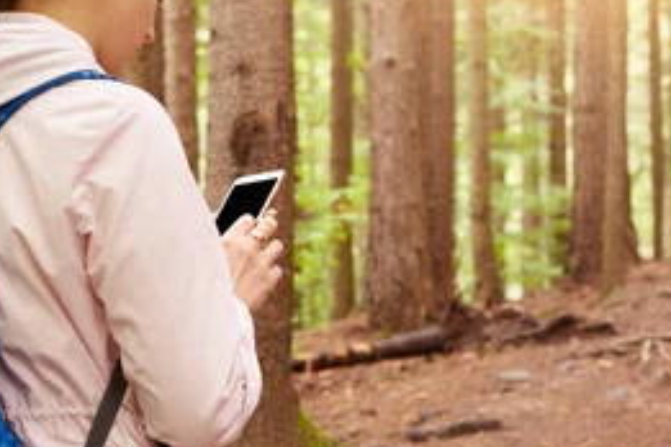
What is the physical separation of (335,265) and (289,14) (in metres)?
11.5

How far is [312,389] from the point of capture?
39.5 feet

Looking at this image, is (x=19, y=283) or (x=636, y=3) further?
(x=636, y=3)

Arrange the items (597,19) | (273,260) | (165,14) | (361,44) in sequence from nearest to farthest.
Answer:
1. (273,260)
2. (165,14)
3. (597,19)
4. (361,44)

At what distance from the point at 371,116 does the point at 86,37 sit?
37.9 ft

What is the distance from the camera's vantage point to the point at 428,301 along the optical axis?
547 inches

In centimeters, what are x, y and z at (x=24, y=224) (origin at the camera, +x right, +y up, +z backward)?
(-42, 0, -187)

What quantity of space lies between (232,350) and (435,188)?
13195 mm

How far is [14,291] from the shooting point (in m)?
1.90

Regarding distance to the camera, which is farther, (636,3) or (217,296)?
(636,3)

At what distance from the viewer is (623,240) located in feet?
52.6

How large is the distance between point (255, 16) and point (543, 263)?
16.3m

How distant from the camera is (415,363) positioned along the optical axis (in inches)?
498

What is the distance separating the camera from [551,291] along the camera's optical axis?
17.3m

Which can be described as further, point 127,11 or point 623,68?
point 623,68

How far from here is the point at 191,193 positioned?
1.88 m

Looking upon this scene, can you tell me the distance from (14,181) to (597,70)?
14.9 metres

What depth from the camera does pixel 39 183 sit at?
6.12ft

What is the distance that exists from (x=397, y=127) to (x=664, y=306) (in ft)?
9.96

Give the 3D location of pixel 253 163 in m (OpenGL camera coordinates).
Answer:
(-0.43, 0.31, -7.27)

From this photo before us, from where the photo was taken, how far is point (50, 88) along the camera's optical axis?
6.37 ft

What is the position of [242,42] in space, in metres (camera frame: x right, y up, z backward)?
(-0.48, 0.94, -7.29)

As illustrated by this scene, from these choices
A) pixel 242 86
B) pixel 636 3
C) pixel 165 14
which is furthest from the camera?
pixel 636 3
